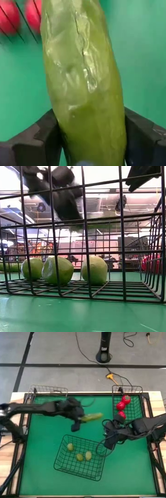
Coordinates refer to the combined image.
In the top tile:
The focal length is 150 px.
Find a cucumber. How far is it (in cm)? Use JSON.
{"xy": [82, 79], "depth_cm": 7.5}
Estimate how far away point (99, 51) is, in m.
0.08
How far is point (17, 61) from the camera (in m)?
0.30
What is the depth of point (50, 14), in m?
0.08
